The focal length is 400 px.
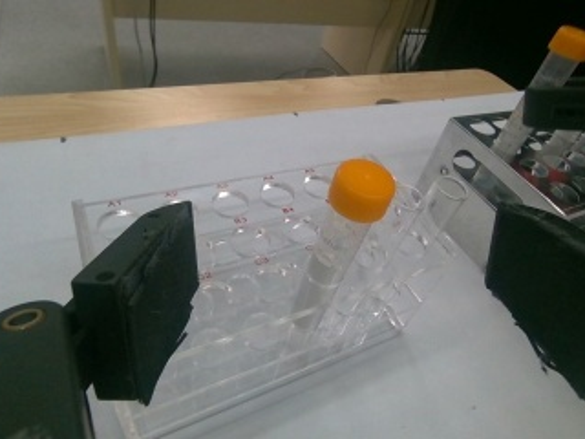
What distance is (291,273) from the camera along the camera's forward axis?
0.536 ft

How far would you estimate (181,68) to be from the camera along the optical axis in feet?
6.072

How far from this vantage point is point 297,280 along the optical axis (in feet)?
0.529

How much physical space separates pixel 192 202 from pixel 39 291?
0.347 feet

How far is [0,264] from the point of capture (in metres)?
0.221

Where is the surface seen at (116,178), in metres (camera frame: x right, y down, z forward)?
(-0.124, -0.029, 0.283)

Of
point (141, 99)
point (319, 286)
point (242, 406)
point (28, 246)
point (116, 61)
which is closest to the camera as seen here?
point (319, 286)

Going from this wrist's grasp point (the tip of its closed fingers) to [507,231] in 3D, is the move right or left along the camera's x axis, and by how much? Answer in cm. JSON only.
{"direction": "right", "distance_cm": 3.7}

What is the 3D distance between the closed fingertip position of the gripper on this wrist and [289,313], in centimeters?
5.4

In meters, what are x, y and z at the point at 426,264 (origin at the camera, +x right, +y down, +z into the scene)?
(0.061, 0.020, 0.178)

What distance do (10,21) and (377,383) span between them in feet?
7.945

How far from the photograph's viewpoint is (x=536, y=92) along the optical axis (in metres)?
0.176

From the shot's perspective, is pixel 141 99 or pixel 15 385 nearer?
pixel 15 385

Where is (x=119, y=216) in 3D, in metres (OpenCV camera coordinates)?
(-0.073, -0.001, 0.169)

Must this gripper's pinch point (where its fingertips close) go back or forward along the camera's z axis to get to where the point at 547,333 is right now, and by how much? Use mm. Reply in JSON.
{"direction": "back", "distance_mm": 34}

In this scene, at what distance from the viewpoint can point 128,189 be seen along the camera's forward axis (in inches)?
10.91

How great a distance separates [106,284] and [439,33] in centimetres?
155.4

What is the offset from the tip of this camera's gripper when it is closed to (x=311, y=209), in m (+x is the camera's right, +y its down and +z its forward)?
(-0.003, -0.007, 0.080)

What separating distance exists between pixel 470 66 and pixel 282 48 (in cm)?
118.4

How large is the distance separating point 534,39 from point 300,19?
2.728ft

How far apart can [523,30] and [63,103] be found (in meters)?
1.264

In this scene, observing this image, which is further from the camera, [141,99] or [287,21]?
[287,21]

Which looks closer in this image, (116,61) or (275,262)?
(275,262)

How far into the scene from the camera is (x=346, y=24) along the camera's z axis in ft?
5.381

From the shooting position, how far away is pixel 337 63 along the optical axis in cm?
220.8

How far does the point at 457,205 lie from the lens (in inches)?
6.45

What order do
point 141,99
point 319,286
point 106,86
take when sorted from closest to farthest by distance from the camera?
1. point 319,286
2. point 141,99
3. point 106,86
